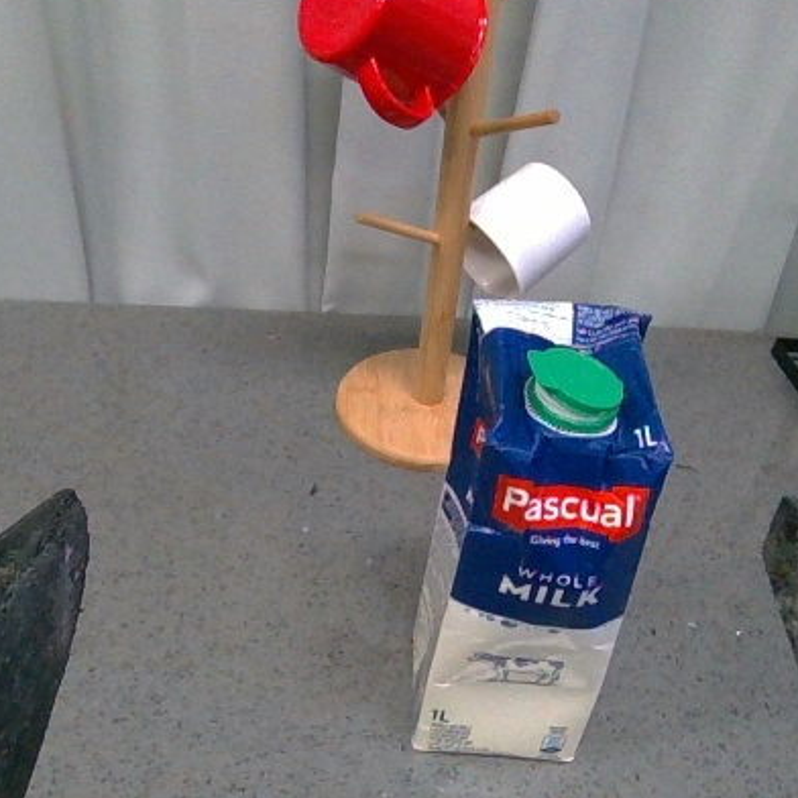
From the wrist camera view, how far is the cup at pixel [530, 222] from the fingertips?
Options: 26 cm | 43 cm
43 cm
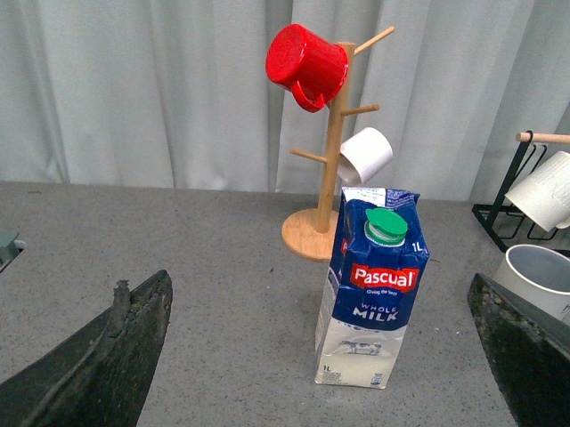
From the wrist camera view, how far is the red mug from the fingertips?
Options: 49 cm | 23 cm | 33 cm | 15 cm
33 cm
